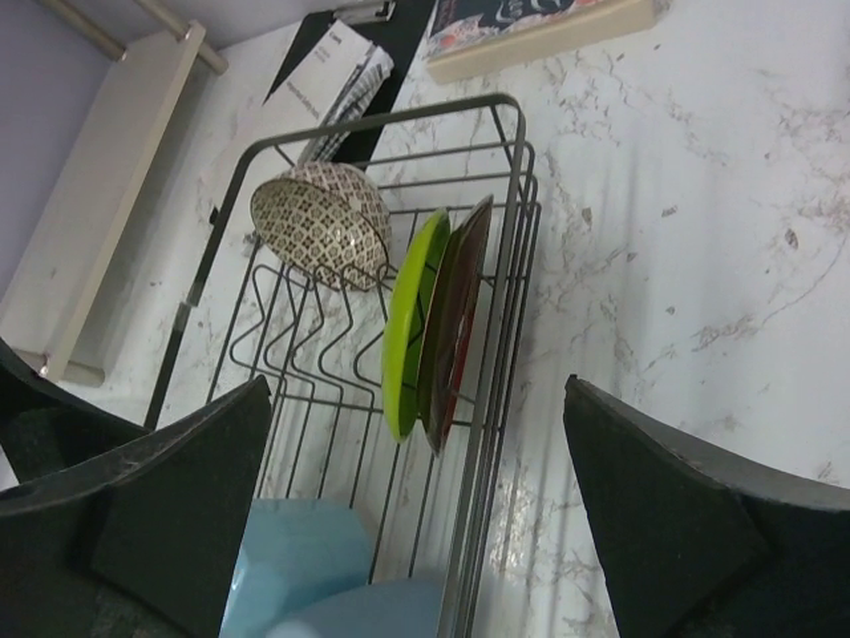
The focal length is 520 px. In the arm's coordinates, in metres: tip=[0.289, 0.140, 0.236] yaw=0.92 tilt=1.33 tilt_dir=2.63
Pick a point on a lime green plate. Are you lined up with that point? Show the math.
Lime green plate: at (417, 275)
Going straight down, the gripper lands at: (590, 479)
Error right in the picture ≈ -0.044 m
Error up in the picture ≈ 0.089 m
Picture right, in the arm's axes = (cos(yaw), sin(yaw)) = (cos(0.92), sin(0.92)) = (0.606, 0.796)
Picture up, in the arm's axes = (-sin(yaw), cos(yaw)) = (-0.796, 0.606)
Move = error right × picture right + error up × picture up = -0.044 × (0.606, 0.796) + 0.089 × (-0.796, 0.606) = (-0.098, 0.019) m
New position = tip + move = (0.289, 0.140) + (-0.098, 0.019) = (0.191, 0.159) m
Distance to move = √((-0.098)² + 0.019²) = 0.100 m
Lined up (within 0.02 m)? 0.100 ≥ 0.02, so no
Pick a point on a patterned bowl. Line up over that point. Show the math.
Patterned bowl: at (306, 222)
Going straight down, the gripper lands at: (590, 479)
Error right in the picture ≈ -0.194 m
Error up in the picture ≈ 0.218 m
Picture right, in the arm's axes = (cos(yaw), sin(yaw)) = (cos(0.92), sin(0.92)) = (0.606, 0.796)
Picture up, in the arm's axes = (-sin(yaw), cos(yaw)) = (-0.796, 0.606)
Move = error right × picture right + error up × picture up = -0.194 × (0.606, 0.796) + 0.218 × (-0.796, 0.606) = (-0.291, -0.022) m
New position = tip + move = (0.289, 0.140) + (-0.291, -0.022) = (-0.002, 0.118) m
Distance to move = √((-0.291)² + (-0.022)²) = 0.292 m
Lined up already (within 0.02 m)? 0.292 ≥ 0.02, so no
